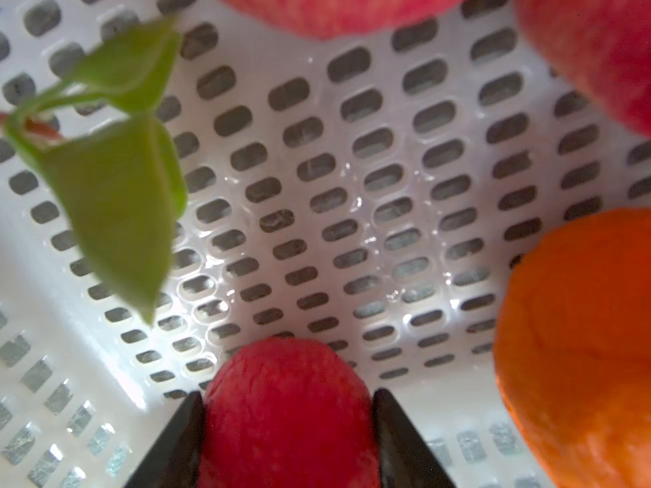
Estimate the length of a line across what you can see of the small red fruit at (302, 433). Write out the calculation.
Physical span ≈ 4.0 cm
Edges: (205, 433), (373, 433)
Apparent span = 373 − 205 = 168 px
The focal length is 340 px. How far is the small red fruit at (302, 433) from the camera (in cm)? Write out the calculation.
Distance from the camera = focal length × physical span ÷ apparent span = 340 × 4.0 ÷ 168 = 8.1 cm
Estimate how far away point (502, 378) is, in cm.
8.6
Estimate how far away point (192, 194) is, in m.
0.097
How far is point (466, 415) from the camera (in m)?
0.115
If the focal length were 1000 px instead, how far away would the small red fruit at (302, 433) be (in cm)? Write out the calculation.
Distance from the camera = focal length × physical span ÷ apparent span = 1000 × 4.0 ÷ 168 = 23.8 cm
